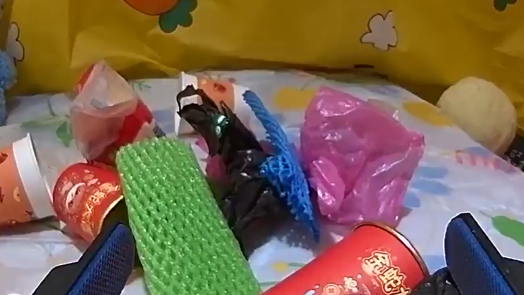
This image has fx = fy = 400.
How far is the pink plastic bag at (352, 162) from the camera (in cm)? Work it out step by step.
Actual size ≈ 9.8 cm
Opposite edges: (330, 223), (374, 105)
Apparent size = √((374 - 330)² + (223 - 105)²) = 126 px
Distance from the camera = focal length × actual size / apparent size = 400 × 9.8 / 126 = 31.1 cm
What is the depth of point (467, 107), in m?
0.58
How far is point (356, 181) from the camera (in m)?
0.30
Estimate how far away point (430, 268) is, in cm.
27.7
